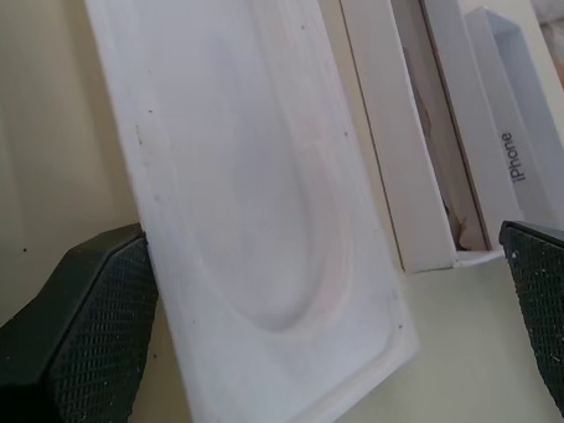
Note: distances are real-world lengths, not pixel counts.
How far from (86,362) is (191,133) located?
0.067 metres

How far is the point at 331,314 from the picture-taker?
135 mm

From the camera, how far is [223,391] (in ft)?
0.306

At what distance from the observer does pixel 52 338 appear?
0.194ft

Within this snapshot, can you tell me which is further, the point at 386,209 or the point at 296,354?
the point at 386,209

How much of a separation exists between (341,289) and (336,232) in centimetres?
1.8

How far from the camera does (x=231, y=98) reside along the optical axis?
0.135 meters

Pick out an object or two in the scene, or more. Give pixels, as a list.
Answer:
- lid (521, 140)

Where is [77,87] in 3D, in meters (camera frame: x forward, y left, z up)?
(0.107, 0.045, 0.027)

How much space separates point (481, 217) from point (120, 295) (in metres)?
0.245

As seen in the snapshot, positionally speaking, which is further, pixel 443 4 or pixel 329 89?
pixel 443 4

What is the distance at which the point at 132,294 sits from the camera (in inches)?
3.10

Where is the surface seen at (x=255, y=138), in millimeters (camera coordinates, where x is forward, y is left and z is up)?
(138, 7, 21)

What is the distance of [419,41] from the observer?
28.5cm

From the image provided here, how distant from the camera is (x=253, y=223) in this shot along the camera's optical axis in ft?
0.421

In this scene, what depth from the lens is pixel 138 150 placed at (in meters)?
0.087

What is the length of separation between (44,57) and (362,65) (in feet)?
0.474

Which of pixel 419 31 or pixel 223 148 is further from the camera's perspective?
pixel 419 31
